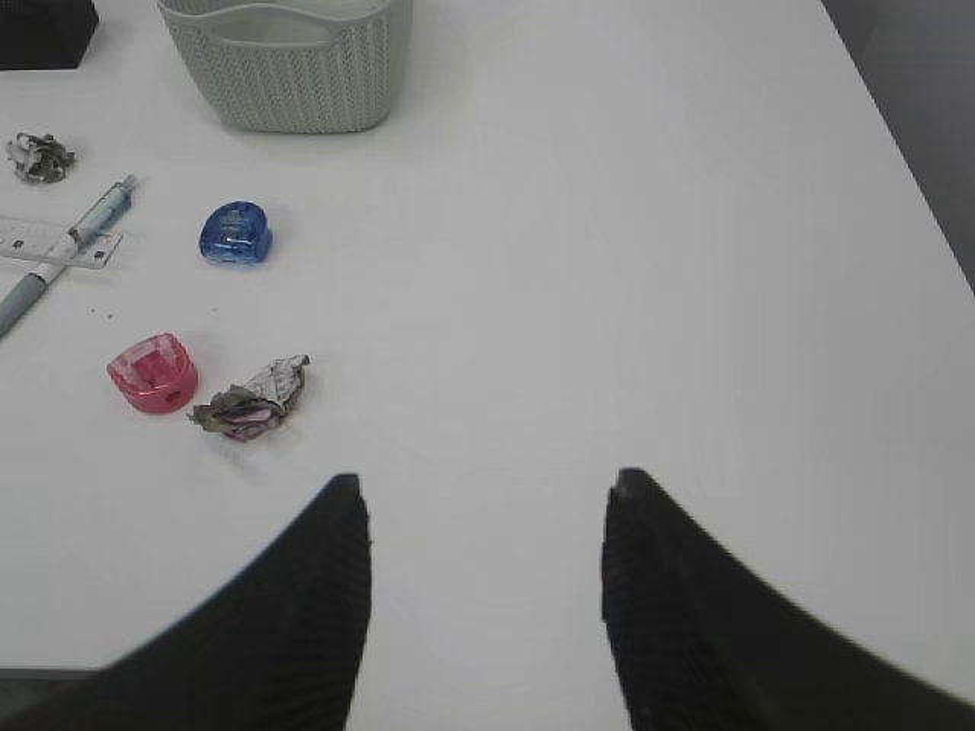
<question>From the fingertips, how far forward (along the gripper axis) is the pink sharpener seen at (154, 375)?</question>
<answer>Estimated 9.7 in.</answer>
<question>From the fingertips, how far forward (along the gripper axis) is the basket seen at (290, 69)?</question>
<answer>Estimated 15.8 in.</answer>
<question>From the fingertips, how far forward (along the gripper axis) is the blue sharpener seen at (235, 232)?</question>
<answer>Estimated 13.2 in.</answer>
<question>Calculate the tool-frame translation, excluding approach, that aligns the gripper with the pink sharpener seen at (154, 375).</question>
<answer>You'd move 6.4 in to the left and 4.1 in down.</answer>
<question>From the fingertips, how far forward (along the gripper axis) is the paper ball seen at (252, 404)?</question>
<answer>Estimated 8.8 in.</answer>
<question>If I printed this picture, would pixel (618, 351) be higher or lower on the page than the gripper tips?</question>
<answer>In the picture, pixel (618, 351) appears higher than the gripper tips.</answer>
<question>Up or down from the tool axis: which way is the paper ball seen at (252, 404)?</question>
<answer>In the gripper's frame, the vertical direction toward the paper ball seen at (252, 404) is down.</answer>
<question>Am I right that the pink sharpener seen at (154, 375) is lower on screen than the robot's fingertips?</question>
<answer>No.</answer>
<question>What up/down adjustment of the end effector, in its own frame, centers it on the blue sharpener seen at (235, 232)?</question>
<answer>For the arm to point straight at the blue sharpener seen at (235, 232), its up/down shift in the end effector's frame is 2.1 in down.</answer>
